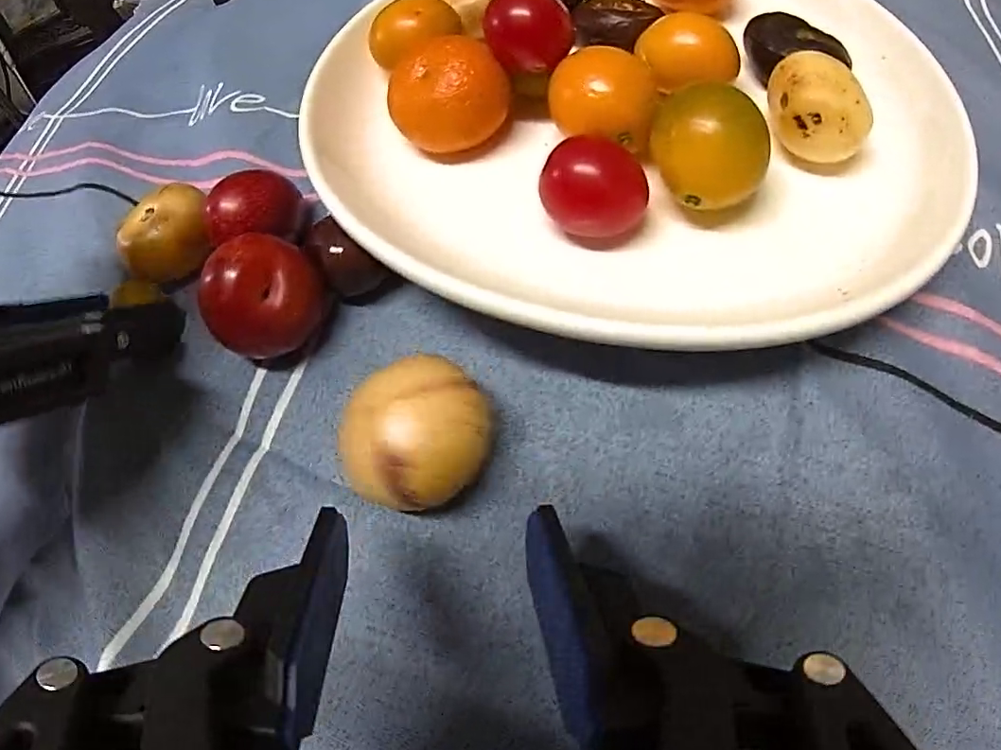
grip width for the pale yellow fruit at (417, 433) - 38 millimetres
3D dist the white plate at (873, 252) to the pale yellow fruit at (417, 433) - 144 millimetres
